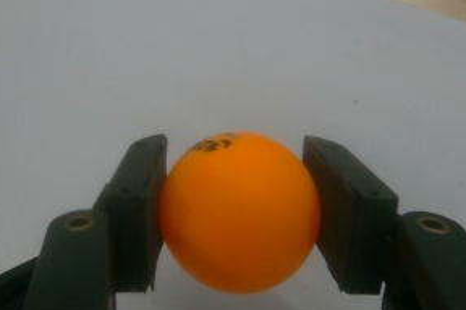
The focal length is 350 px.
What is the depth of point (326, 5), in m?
0.254
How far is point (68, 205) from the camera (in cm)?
16.1
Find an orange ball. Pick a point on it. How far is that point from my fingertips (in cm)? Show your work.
Where the fingertips would meet: at (229, 159), depth ~ 11.2 cm
Orange ball: at (238, 201), depth ~ 6.9 cm
Ahead = object depth - fingertip depth = 6.9 - 11.2 = -4.3 cm
Right of the fingertips ~ -0.2 cm
Down from the fingertips ~ 0.6 cm
Straight-line distance = sqrt(ahead**2 + right**2 + down**2) = sqrt((-4.3)**2 + (-0.2)**2 + 0.6**2) = 4.3 cm
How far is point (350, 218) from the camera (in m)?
0.069
